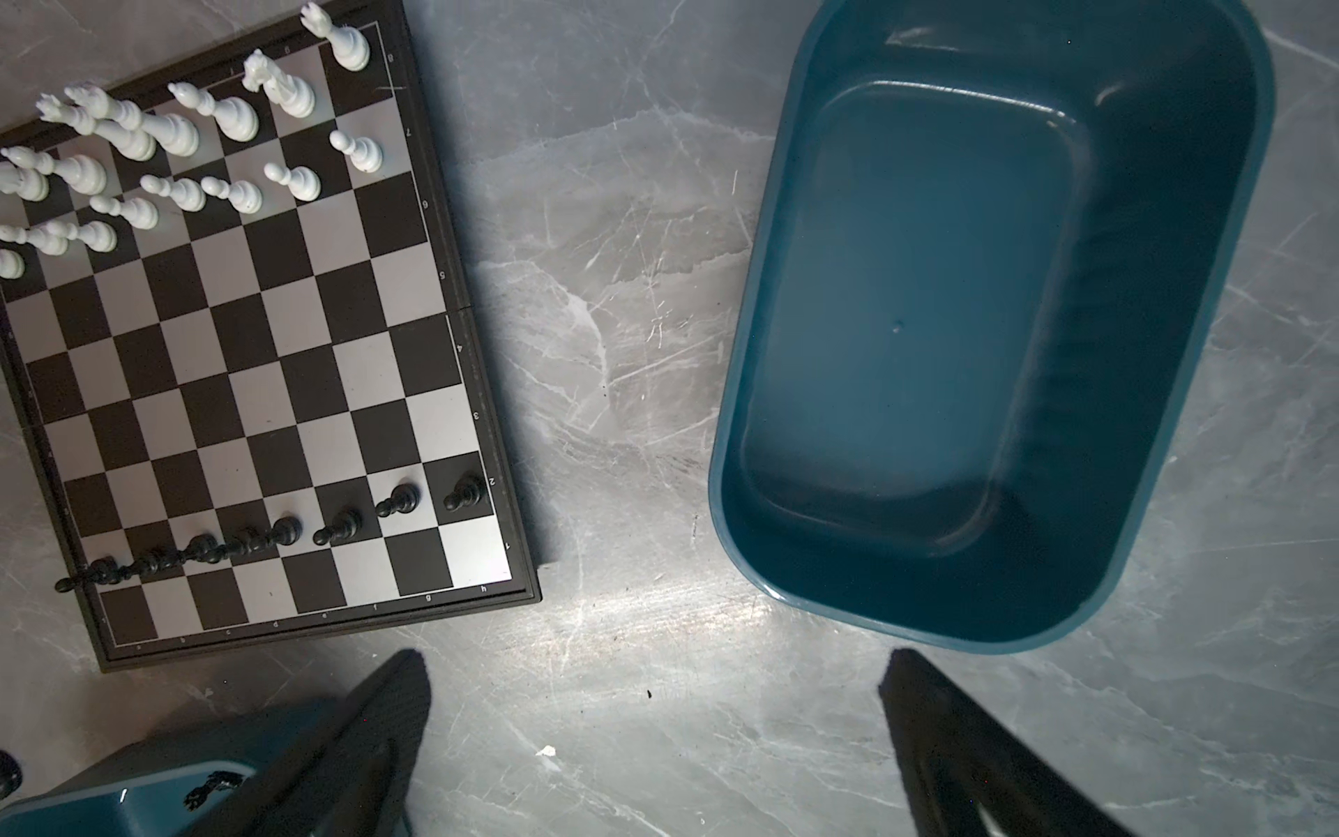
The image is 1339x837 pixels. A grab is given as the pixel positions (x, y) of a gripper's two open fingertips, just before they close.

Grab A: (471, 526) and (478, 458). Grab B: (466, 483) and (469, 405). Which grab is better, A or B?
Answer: A

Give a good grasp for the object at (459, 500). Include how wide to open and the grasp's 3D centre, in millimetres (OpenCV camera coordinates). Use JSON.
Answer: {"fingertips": [[466, 520], [471, 462]], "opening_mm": 31, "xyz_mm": [-102, 44, 259]}

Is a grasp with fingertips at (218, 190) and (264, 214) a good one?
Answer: Yes

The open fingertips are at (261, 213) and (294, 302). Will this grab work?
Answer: No

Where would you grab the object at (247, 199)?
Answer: [[227, 149], [259, 239]]

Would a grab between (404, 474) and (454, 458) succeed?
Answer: No

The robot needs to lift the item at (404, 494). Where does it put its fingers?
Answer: [[370, 516], [441, 481]]

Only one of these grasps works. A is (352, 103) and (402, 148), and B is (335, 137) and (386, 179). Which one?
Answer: B

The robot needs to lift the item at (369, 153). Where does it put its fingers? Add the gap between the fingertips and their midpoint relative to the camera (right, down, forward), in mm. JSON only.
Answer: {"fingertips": [[344, 207], [386, 98]], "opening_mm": 57, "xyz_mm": [-151, -122, 245]}

